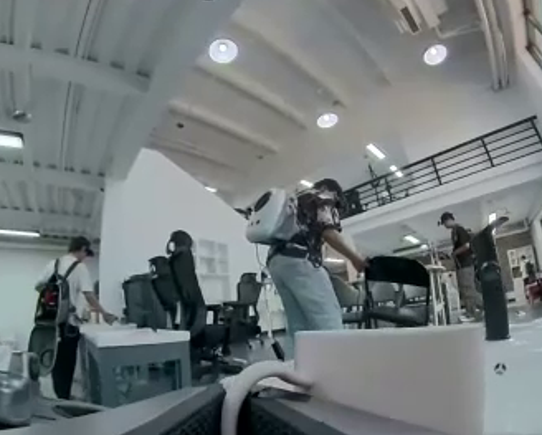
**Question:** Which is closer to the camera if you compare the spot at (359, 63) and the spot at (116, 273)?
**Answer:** spot at (116, 273)

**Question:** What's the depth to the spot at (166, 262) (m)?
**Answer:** 1.89

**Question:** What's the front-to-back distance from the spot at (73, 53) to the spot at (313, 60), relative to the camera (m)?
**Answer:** 3.82

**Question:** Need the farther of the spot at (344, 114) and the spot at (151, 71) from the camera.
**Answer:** spot at (344, 114)

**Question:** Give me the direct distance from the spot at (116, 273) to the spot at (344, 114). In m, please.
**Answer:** 6.75

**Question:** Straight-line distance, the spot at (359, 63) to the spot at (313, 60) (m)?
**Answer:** 1.09

